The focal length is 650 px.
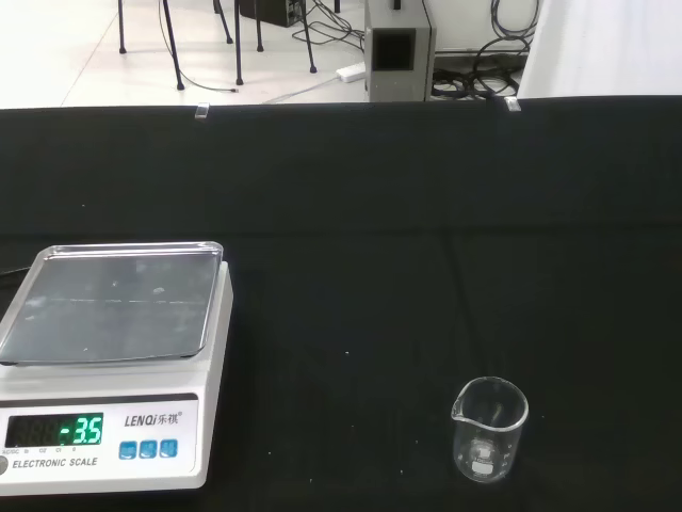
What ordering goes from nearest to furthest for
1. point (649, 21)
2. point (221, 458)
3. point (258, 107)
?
point (221, 458) < point (258, 107) < point (649, 21)

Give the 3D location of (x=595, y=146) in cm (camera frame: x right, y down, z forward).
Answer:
(36.3, -16.0, 95.0)

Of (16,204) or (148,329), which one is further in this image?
(16,204)

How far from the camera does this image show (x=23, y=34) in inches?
119.61

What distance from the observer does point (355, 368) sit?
2.080 feet

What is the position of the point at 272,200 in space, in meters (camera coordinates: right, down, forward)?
(-0.094, -0.074, 0.847)

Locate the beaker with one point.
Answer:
(489,430)

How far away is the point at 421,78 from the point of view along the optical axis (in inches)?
89.22

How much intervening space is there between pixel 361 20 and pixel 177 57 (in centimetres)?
99.2

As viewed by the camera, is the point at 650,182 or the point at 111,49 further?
the point at 111,49

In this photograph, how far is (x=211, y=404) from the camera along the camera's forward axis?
0.564 meters

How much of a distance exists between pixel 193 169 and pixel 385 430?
0.487 meters

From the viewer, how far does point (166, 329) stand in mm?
578

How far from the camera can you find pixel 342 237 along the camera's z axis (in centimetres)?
78.9

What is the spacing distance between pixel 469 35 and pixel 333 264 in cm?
208.4

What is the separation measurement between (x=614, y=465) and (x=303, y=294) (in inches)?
13.48

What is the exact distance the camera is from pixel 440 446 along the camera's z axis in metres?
0.570

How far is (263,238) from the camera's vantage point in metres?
0.786

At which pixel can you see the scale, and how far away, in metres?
[110,364], 0.551 metres
